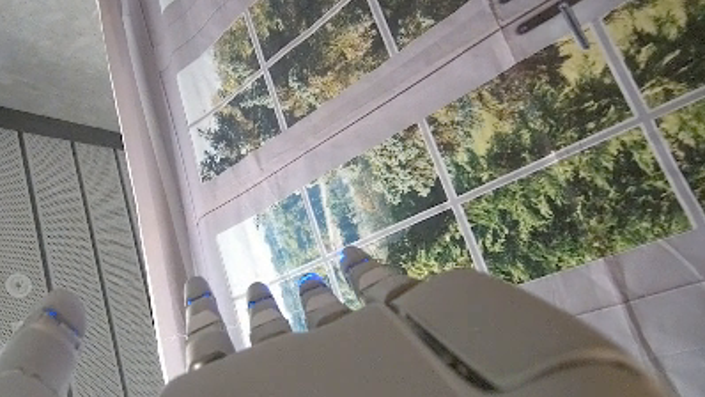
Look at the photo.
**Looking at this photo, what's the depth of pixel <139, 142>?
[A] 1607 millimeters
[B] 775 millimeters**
[B] 775 millimeters

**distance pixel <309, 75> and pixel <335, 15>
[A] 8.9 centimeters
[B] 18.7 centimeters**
[A] 8.9 centimeters

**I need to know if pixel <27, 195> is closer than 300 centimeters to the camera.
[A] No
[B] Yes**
[B] Yes

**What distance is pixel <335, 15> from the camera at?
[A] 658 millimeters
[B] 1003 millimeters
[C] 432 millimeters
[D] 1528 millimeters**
[A] 658 millimeters

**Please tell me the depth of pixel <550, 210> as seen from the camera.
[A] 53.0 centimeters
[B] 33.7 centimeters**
[A] 53.0 centimeters

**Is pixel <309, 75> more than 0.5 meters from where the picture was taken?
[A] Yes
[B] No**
[A] Yes

